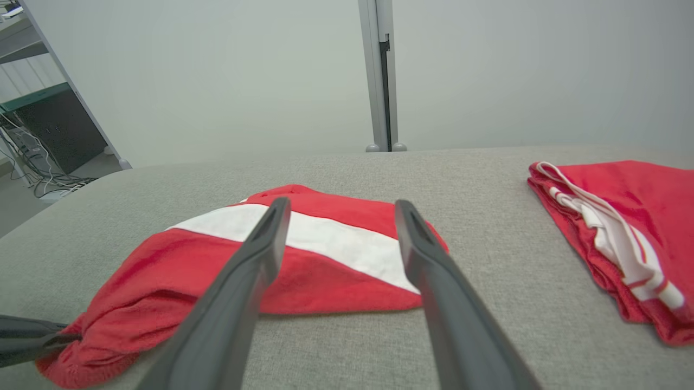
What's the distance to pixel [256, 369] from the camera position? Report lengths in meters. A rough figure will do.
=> 0.18 m
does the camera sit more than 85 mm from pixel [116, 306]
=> yes
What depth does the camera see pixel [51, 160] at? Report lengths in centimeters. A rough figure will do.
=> 155 cm
